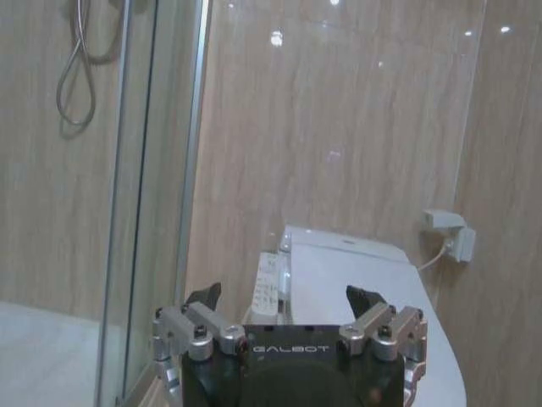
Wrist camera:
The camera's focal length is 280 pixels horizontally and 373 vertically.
The spot at pixel (412, 28) closer than the spot at pixel (522, 116)? Answer yes or no.
No.
How much more distant than the spot at pixel (129, 115) is the spot at pixel (24, 250)?
45.3 centimeters.
Along the viewing direction, how far away is the spot at pixel (348, 118)?
105.1 centimeters.
What's the camera depth reading for the spot at pixel (366, 225)?
108.3 centimeters.
i need the depth for the spot at pixel (158, 90)
73.5 centimeters.
I'd like to know the distance between the spot at pixel (522, 116) and the spot at pixel (129, 115).
114.5 centimeters.
